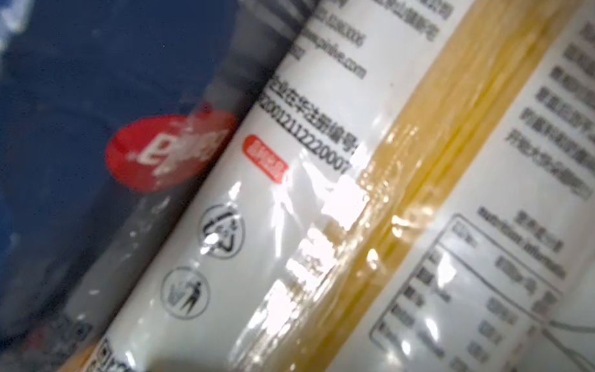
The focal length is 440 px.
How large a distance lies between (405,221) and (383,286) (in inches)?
0.51

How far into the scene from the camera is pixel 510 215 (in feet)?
0.262

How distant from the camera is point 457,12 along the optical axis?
76mm

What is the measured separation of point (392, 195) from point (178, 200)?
0.144ft

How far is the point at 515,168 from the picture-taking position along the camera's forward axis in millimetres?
78

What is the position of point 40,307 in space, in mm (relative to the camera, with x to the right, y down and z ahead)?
(-40, 18, 80)

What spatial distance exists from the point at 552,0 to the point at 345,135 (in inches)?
1.79

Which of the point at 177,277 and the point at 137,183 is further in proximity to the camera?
the point at 177,277

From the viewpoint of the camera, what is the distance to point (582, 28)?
0.237 feet

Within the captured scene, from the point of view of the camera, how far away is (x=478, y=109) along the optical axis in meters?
0.078

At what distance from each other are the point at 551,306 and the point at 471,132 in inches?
1.47

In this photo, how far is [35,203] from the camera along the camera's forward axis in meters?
0.066

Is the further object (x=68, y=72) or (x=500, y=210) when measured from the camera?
(x=500, y=210)

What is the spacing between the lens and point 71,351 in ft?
0.336

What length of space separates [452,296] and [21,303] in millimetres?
72

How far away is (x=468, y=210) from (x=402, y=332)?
0.086 ft

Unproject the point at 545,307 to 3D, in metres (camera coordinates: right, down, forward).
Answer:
(0.050, 0.023, 0.083)

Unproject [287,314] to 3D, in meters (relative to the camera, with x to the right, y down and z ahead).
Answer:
(-0.001, 0.023, 0.090)

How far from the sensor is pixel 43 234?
0.070 metres

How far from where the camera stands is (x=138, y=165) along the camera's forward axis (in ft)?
0.241
